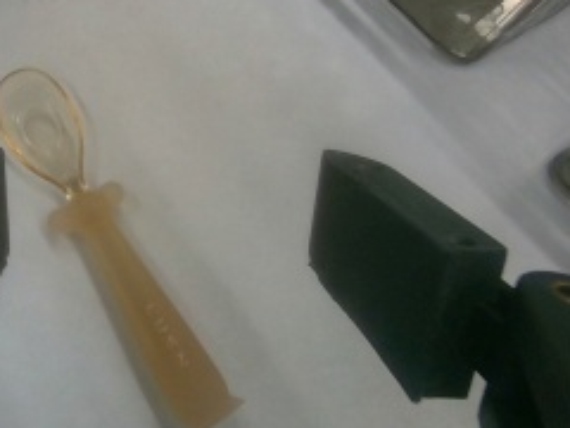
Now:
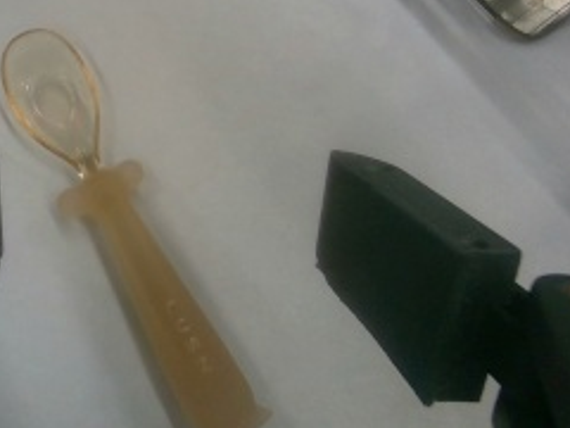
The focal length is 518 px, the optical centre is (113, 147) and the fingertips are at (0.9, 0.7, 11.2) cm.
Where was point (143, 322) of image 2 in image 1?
[126, 325]
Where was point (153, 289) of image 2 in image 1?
[134, 295]
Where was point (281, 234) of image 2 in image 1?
[251, 242]
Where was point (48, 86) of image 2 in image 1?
[37, 118]
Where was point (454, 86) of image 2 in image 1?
[401, 106]
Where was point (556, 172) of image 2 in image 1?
[495, 179]
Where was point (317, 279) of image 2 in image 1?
[290, 280]
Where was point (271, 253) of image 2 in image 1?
[243, 260]
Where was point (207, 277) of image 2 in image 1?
[184, 283]
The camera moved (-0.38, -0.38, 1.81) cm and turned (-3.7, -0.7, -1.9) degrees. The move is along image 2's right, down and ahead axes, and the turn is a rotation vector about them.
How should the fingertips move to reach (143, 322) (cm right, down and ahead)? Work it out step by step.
Match in image 1: (126, 325)
Lens distortion: small
With the camera's turn undone = (126, 325) rotated by (3.7, 0.7, 1.9) degrees = (127, 289)
Parallax in y = 289 − 322 = -33 px
Pixels from centre = 289 − 147 = 142 px
Depth = (focal length × move down − pixels from centre × move ahead) ÷ parallax = (518 × (-0.38) − 142 × 1.81) ÷ (-33) = (-196.84 − 257.02) ÷ (-33) = -453.86 ÷ (-33) = 13.8 cm
Right of the camera = (x − centre x) × depth ÷ focal length = (143 − 113) × 13.8 ÷ 518 = 0.8 cm
Down from the camera = (y − centre y) × depth ÷ focal length = (322 − 147) × 13.8 ÷ 518 = 4.7 cm
From the fingertips = (right, down, depth) − fingertips = (0.8, 4.7, 13.8) − (0.9, 0.7, 11.2) = (-0.1, 4.0, 2.6) cm
Is that point where the fingertips would close? no
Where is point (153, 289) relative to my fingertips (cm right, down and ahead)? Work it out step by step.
Match in image 1: (134, 295)
Lens distortion: small
With the camera's turn undone = (134, 295) rotated by (3.7, 0.7, 1.9) degrees = (136, 260)
Parallax in y = 260 − 289 = -29 px
Pixels from centre = 260 − 147 = 113 px
Depth = (focal length × move down − pixels from centre × move ahead) ÷ parallax = (518 × (-0.38) − 113 × 1.81) ÷ (-29) = (-196.84 − 204.53) ÷ (-29) = -401.37 ÷ (-29) = 13.8 cm
Right of the camera = (x − centre x) × depth ÷ focal length = (153 − 113) × 13.8 ÷ 518 = 1.1 cm
Down from the camera = (y − centre y) × depth ÷ focal length = (289 − 147) × 13.8 ÷ 518 = 3.8 cm
From the fingertips = (right, down, depth) − fingertips = (1.1, 3.8, 13.8) − (0.9, 0.7, 11.2) = (0.2, 3.1, 2.6) cm
Is that point where the fingertips would close? no
